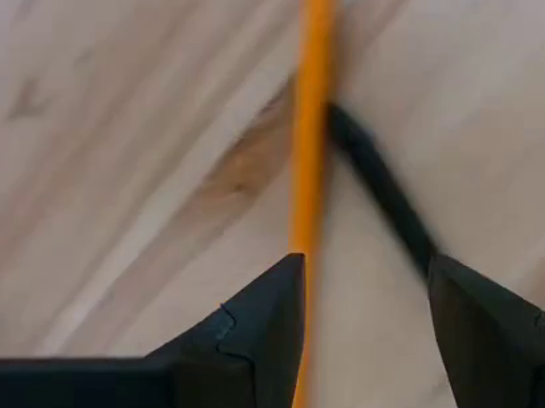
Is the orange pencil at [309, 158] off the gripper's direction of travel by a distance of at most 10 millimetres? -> Nope.
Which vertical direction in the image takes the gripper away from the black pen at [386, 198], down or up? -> Down.
